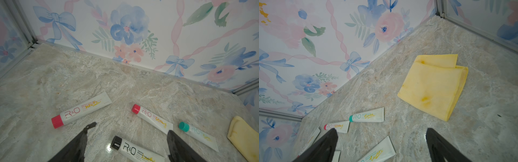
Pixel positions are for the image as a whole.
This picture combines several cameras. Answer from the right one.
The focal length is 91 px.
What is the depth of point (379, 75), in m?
0.458
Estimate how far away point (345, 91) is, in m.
0.565
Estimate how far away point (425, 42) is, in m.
0.391
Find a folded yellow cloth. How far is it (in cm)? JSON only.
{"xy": [434, 85], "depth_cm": 26.8}
